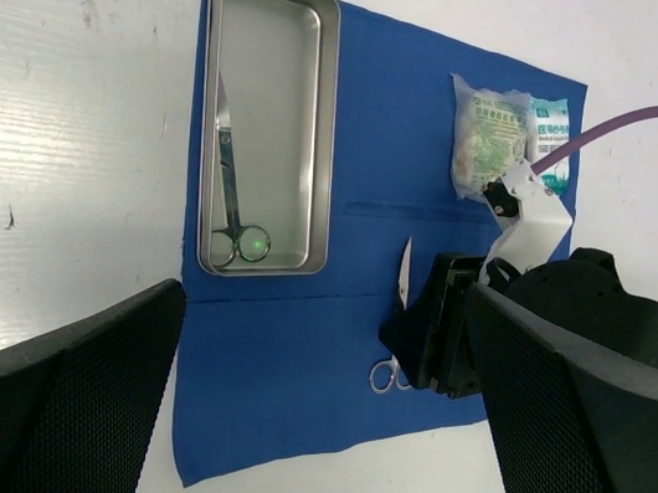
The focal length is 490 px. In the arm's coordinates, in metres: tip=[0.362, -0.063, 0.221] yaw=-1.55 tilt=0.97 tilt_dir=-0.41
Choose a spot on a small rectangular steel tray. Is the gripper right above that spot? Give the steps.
Small rectangular steel tray: at (273, 26)
Going straight down, the gripper lands at: (176, 250)
Error right in the picture: about 0.067 m
Error up in the picture: about 0.163 m
Picture right, in the arm's axes = (cos(yaw), sin(yaw)) = (cos(-1.55), sin(-1.55)) = (0.021, -1.000)
Picture up, in the arm's axes = (-sin(yaw), cos(yaw)) = (1.000, 0.021)
Move = error right * picture right + error up * picture up = 0.067 * (0.021, -1.000) + 0.163 * (1.000, 0.021) = (0.164, -0.064) m
Goal = tip + move = (0.362, -0.063) + (0.164, -0.064) = (0.526, -0.127) m
Distance to move = sqrt(0.164^2 + (-0.064)^2) = 0.176 m
Lined up (within 0.02 m)? 0.176 >= 0.02, so no
